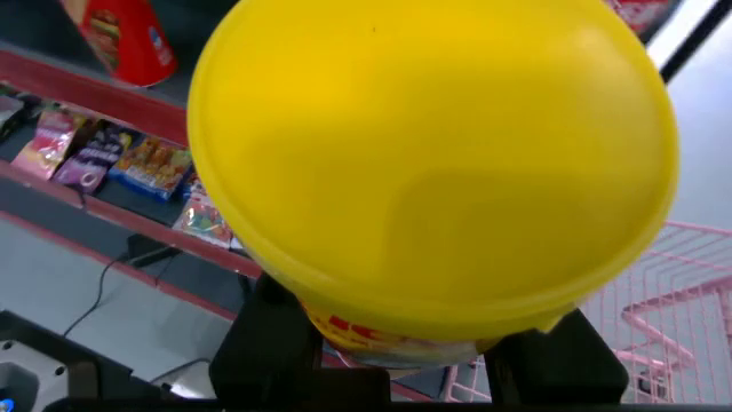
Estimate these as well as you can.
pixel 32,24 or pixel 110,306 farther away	Pixel 110,306
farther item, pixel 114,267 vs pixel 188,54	Pixel 114,267
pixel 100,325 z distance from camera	1.17 m
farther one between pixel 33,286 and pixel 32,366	Pixel 33,286
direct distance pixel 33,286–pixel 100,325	0.26 m
